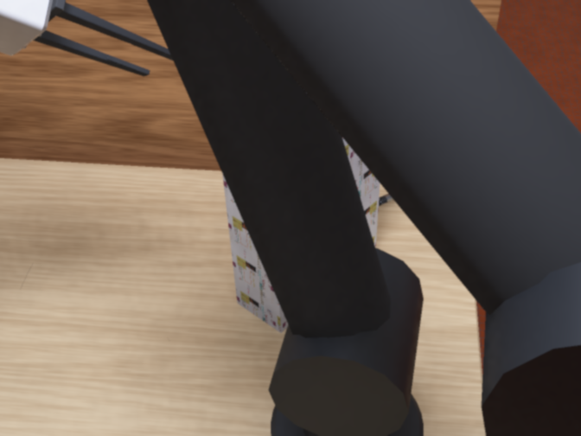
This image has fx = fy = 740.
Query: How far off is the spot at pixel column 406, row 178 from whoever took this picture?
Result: 28.7 cm
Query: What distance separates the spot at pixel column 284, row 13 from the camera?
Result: 28.8 cm
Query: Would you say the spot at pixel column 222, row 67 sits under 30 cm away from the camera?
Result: no
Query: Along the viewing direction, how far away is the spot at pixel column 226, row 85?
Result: 38.3 cm
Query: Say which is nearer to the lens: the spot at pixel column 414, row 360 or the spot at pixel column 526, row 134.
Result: the spot at pixel column 526, row 134
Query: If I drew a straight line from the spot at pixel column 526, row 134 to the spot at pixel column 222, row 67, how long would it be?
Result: 16.7 cm
